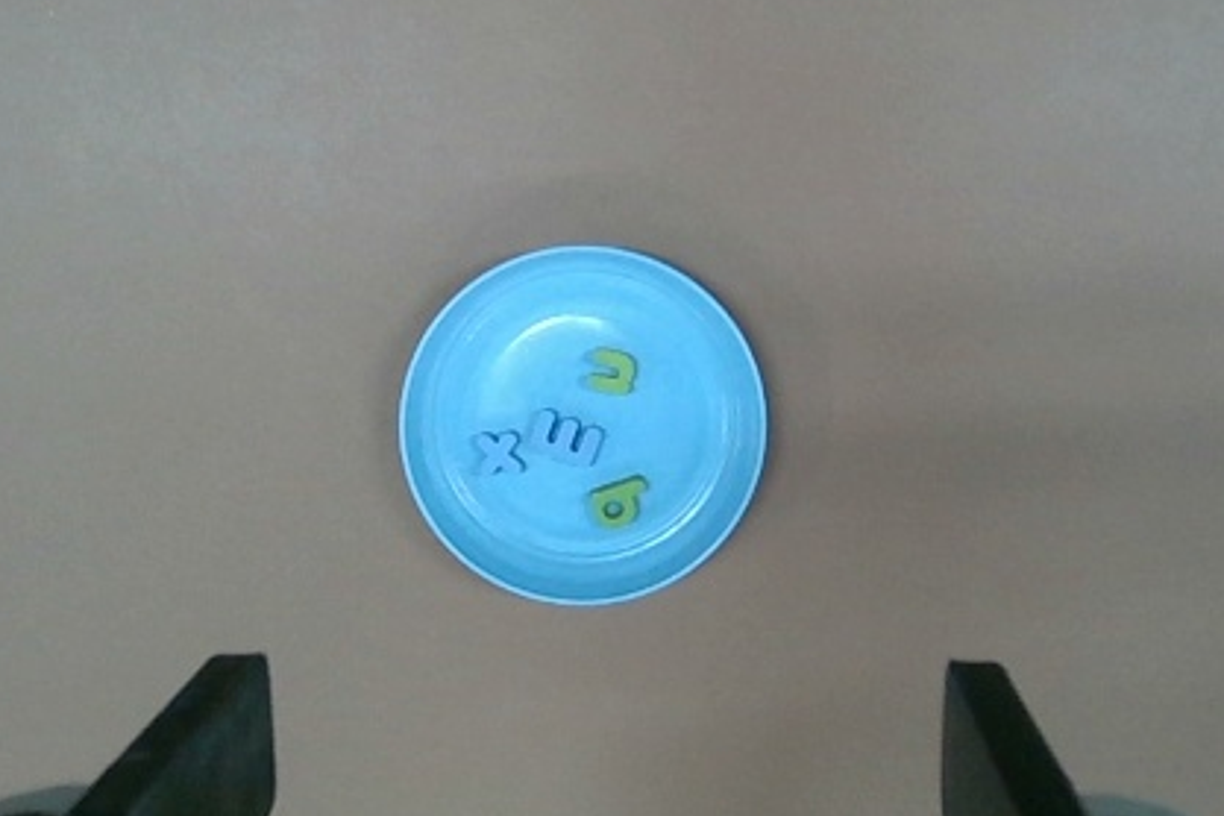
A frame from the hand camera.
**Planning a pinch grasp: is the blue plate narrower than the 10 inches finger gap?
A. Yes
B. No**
A. Yes

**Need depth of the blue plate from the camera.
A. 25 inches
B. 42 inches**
A. 25 inches

